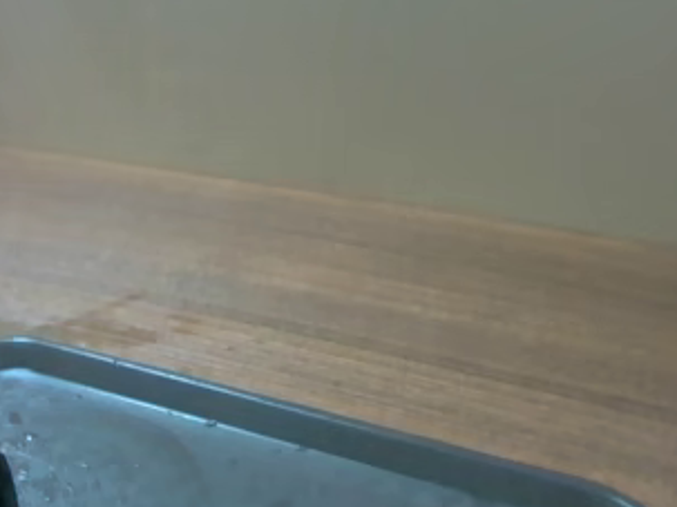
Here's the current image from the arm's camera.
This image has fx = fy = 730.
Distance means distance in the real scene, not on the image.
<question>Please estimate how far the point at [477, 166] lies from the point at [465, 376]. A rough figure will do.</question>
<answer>About 0.24 metres</answer>
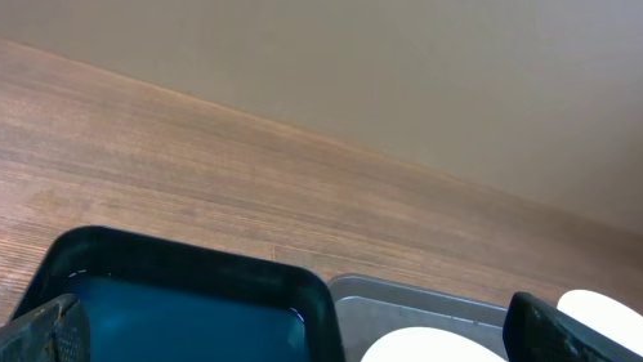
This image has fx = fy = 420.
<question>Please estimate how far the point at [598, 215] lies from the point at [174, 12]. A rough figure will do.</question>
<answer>About 0.82 metres</answer>
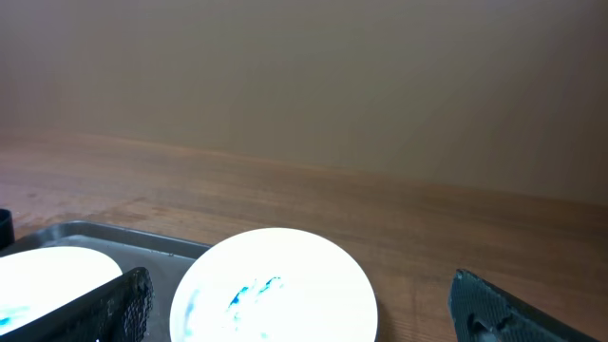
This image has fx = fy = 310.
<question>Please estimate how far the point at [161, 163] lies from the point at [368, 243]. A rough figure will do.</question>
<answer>About 0.42 metres</answer>
